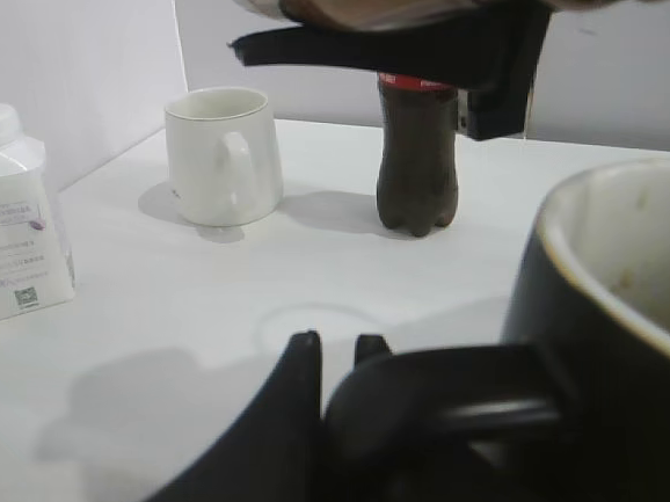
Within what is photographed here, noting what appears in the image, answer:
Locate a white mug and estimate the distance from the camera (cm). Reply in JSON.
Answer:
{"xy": [221, 154], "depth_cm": 40.8}

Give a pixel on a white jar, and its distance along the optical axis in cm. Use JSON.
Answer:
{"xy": [5, 211], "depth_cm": 32.1}

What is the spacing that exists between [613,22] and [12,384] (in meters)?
0.563

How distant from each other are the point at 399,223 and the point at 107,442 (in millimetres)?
244

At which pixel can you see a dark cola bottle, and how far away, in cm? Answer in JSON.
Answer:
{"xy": [416, 154], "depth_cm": 39.4}

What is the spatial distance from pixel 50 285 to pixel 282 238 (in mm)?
159

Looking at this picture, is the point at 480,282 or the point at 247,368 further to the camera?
the point at 480,282

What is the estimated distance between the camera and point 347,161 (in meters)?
0.547

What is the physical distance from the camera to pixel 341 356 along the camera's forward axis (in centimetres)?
31.9

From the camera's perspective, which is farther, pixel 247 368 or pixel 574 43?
pixel 574 43

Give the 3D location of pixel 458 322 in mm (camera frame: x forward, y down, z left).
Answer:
(342, 42, -73)

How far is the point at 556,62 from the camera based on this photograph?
1.844ft

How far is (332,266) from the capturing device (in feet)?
1.297

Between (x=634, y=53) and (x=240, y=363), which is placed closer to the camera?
(x=240, y=363)

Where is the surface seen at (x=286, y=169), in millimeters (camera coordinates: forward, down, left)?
(534, -77, 46)

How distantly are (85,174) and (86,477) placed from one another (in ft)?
1.141

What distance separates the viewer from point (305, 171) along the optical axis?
53.1cm

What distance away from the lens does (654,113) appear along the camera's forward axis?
0.561m

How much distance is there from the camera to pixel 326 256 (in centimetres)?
40.5

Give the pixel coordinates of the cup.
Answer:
[613, 347]

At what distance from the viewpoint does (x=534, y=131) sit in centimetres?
60.1
